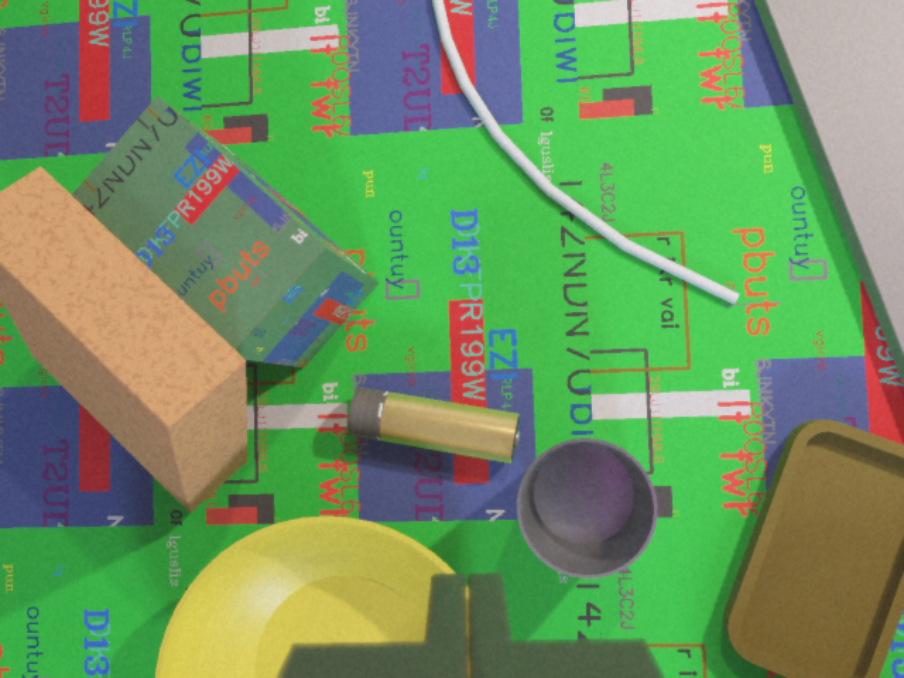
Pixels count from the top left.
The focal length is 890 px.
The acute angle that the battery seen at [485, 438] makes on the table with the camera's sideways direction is 9 deg.
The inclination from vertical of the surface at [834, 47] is 90 deg.
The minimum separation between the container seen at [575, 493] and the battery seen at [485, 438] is 1 cm.
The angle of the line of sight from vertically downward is 8 deg.
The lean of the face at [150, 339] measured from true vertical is 62 deg.
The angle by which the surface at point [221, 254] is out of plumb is 90 deg.
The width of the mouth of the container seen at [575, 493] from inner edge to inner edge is 5 cm.
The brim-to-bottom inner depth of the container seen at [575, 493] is 5 cm.
